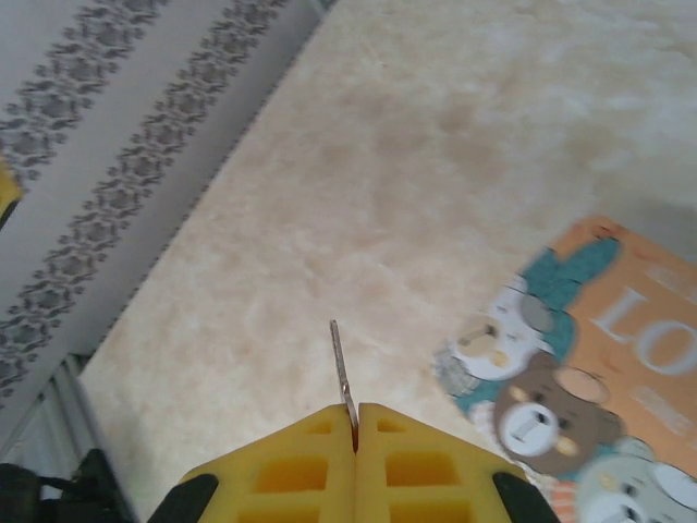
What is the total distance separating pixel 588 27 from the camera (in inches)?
15.07

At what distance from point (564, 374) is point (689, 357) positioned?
0.051 meters

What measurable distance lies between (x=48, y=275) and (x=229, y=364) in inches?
14.09

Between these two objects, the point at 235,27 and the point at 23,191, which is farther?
the point at 235,27

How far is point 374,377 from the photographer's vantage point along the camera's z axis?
0.349 metres

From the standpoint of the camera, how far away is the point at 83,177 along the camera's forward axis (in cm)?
60.0

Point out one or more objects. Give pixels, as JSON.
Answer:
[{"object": "key", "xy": [341, 371]}]

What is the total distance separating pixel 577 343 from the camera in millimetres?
210

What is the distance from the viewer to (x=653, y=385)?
18.6cm

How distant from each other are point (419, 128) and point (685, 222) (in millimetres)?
254

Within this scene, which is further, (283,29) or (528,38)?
(283,29)

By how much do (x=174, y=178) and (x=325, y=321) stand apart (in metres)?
0.425

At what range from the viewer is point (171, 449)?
1.453 ft

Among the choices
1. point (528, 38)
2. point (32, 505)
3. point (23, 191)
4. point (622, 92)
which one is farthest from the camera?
point (23, 191)

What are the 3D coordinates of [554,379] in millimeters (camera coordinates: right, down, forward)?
(101, 56, 209)

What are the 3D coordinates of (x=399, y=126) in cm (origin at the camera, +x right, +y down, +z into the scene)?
(5.5, -15.1, 46.6)

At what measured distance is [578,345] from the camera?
0.210 metres

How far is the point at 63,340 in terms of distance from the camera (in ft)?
2.135
